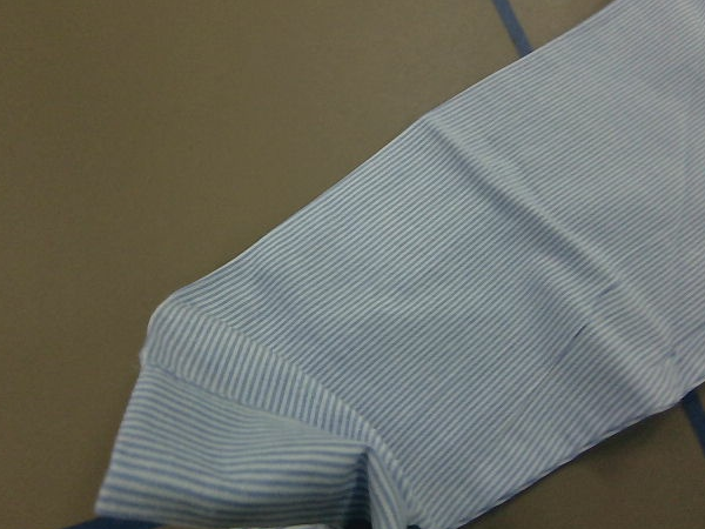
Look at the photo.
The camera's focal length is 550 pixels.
Q: How far off is the spot at pixel (597,47) from the spot at pixel (525,301)?
(1) 17.2 cm
(2) 8.9 cm
(3) 4.6 cm
(4) 2.4 cm
A: 1
Q: the depth at the spot at pixel (249,104)?
(1) 77.9 cm
(2) 28.2 cm
(3) 46.9 cm
(4) 17.0 cm
A: 2
Q: How much extra distance from the camera does the spot at pixel (597,47) have compared with the spot at pixel (100,121)?
(1) 5.9 cm
(2) 3.3 cm
A: 1
Q: Roughly how far is the spot at pixel (483,73) from the spot at pixel (100,121) in the actual scene?
(1) 44.8 cm
(2) 20.6 cm
A: 2
Q: I want to know how far the spot at pixel (483,73) is from the camera.
(1) 31.0 cm
(2) 18.8 cm
A: 1
Q: Determine whether the spot at pixel (525,301) is located at a distance greater than 12 cm from the camera.
(1) Yes
(2) No
A: 1
Q: Estimate the distance from the camera to the spot at pixel (438,270).
(1) 56.4 cm
(2) 26.1 cm
A: 2
